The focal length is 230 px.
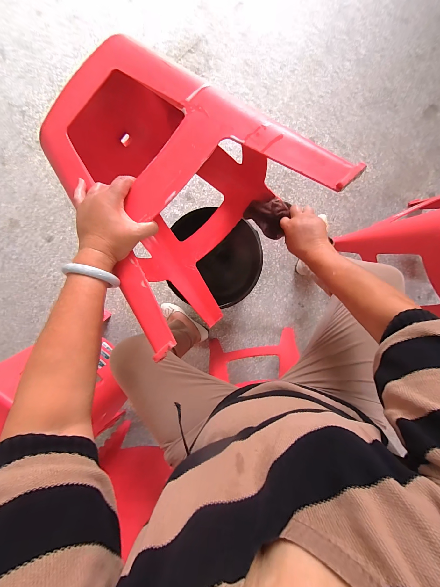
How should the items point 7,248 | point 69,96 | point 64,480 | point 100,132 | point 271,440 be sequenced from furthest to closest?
point 7,248 > point 100,132 > point 69,96 > point 271,440 > point 64,480

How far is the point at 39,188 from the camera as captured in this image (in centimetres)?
114.7

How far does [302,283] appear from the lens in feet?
3.263

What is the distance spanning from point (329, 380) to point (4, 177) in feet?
4.899

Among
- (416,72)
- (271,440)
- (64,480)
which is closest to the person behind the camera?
(64,480)

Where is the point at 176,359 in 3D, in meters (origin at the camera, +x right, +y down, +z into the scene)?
(-0.111, 0.168, 0.591)

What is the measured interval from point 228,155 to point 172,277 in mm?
335

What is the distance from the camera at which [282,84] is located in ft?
3.079

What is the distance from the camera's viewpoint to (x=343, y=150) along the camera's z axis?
95.0cm

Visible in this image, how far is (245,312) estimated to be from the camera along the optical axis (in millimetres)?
1023

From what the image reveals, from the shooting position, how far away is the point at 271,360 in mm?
1027

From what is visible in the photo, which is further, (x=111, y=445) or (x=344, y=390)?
(x=111, y=445)

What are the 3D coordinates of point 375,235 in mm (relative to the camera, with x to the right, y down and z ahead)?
(444, -165, 664)

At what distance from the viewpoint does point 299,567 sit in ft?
0.549

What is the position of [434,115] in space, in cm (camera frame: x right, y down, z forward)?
(84.2, -69.8, 91.1)

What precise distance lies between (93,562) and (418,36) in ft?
5.449

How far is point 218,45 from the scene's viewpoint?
0.949 m

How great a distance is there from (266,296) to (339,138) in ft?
2.311

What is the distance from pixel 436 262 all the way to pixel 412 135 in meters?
0.719

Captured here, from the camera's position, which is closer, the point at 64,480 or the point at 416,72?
the point at 64,480

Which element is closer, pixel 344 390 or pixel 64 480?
pixel 64 480

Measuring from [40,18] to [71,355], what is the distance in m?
1.623

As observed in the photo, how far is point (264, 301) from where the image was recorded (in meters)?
1.013
